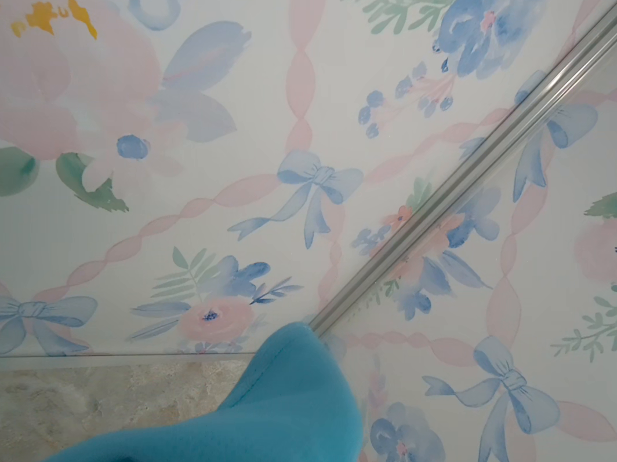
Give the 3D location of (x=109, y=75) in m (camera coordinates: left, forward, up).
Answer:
(0.176, 0.364, 0.126)

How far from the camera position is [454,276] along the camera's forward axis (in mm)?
658

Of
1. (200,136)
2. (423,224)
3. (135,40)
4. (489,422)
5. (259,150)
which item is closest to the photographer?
(135,40)

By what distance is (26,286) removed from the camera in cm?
46.9

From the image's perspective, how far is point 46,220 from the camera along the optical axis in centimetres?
42.6

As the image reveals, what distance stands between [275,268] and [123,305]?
23.3 cm

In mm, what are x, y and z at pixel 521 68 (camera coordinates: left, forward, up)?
(-301, 569, 213)

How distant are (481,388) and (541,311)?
0.15 metres

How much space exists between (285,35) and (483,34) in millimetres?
265

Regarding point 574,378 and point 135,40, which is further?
point 574,378

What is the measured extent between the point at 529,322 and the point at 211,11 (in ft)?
1.81

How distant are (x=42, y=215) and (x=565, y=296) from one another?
659 millimetres

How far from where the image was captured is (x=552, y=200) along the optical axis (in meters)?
0.57

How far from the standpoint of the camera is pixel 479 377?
59.2cm

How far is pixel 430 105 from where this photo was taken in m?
0.55

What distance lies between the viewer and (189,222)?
510 millimetres

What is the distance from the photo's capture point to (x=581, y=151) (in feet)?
1.84

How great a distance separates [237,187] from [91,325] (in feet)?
0.94

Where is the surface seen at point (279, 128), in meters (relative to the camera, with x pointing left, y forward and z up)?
(0.035, 0.476, 0.110)

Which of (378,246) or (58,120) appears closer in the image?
(58,120)

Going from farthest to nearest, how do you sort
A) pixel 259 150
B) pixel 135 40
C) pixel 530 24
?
pixel 530 24
pixel 259 150
pixel 135 40

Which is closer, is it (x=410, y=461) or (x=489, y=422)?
(x=489, y=422)

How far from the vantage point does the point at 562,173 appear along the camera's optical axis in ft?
1.88
